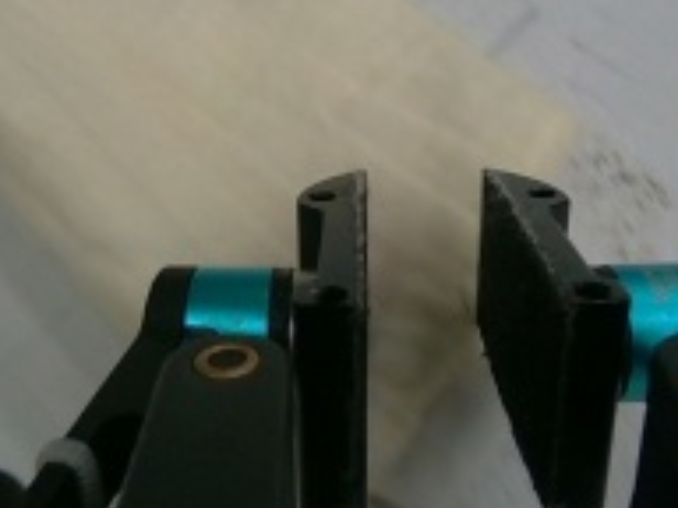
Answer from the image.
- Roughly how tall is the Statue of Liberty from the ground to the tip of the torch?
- It is about 93 metres tall, including its pedestal.
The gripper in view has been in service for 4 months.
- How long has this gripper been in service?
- It has been in service for 4 months.
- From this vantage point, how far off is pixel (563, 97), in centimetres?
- 14.6 centimetres
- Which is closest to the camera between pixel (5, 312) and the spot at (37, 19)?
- pixel (5, 312)
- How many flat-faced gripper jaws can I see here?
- There are two gripper jaws in view.
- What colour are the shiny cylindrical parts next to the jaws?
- Teal blue
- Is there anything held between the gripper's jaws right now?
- No, the jaws are open with nothing held between them.
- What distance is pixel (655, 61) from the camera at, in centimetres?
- 15.0 centimetres
